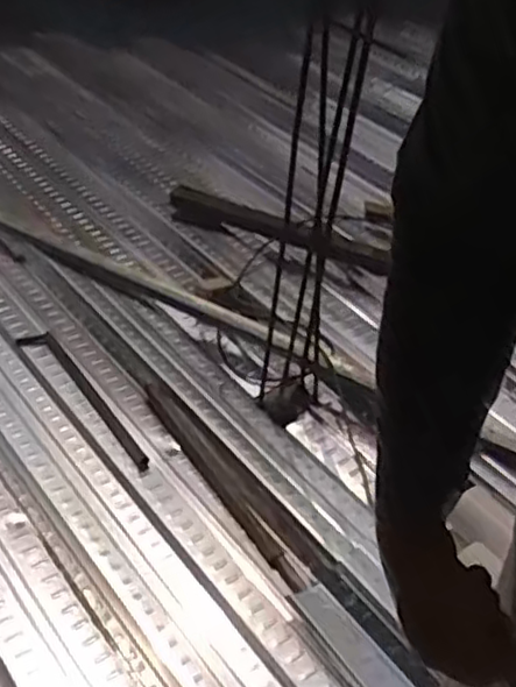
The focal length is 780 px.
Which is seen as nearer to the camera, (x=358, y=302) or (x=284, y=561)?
(x=284, y=561)

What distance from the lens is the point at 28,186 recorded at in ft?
6.97

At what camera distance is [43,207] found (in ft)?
6.80

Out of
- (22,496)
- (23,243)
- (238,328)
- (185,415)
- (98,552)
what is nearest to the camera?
(98,552)

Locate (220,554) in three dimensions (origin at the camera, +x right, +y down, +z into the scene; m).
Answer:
(-0.063, 0.357, 1.304)

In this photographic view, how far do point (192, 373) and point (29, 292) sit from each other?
1.547 feet

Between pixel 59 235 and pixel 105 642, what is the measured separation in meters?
1.13

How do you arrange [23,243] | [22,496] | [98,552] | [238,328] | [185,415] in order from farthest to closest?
[23,243], [238,328], [185,415], [22,496], [98,552]

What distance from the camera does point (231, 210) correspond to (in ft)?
6.48

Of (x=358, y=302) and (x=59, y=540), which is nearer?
(x=59, y=540)

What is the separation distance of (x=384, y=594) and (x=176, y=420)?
1.742 ft

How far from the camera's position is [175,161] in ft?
7.69

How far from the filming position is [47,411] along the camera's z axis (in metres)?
1.50

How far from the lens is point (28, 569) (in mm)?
1269

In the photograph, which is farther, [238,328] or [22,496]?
[238,328]

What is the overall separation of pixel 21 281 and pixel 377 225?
3.145ft

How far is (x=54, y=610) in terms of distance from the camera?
1211 mm

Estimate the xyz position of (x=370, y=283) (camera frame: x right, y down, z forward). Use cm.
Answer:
(29.9, -15.8, 205.7)

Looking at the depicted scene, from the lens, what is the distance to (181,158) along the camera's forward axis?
92.39 inches

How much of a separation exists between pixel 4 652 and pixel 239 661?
13.43 inches

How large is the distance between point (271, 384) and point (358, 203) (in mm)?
790

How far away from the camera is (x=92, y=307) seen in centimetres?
180.3

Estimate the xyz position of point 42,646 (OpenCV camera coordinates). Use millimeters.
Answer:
(-316, 446, 1141)
